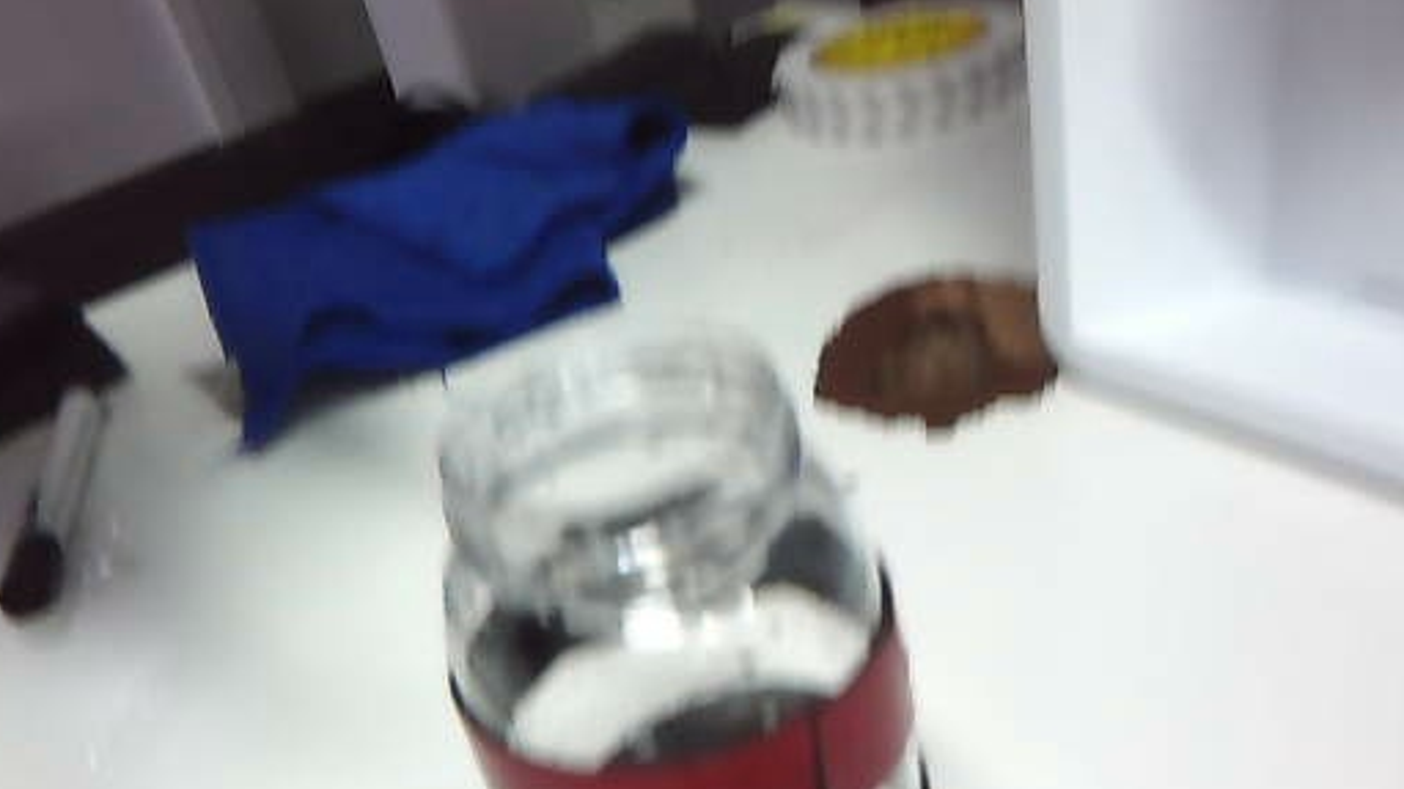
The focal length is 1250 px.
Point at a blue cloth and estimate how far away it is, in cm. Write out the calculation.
Location: (413, 268)
Edges: (220, 338), (670, 170)
Size in pixels = √((670 - 220)² + (338 - 170)²) = 480 px
True size ≈ 19.8 cm
Distance = focal length · true size / size in pixels = 1250 · 19.8 / 480 = 51.6 cm
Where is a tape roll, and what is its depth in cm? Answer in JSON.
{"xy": [913, 70], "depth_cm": 54.2}
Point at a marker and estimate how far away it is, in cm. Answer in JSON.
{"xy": [28, 586], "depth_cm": 40.3}
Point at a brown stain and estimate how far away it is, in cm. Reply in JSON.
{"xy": [932, 350], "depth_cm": 39.5}
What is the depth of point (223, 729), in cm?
33.3
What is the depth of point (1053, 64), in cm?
30.5
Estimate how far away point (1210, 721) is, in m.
0.254
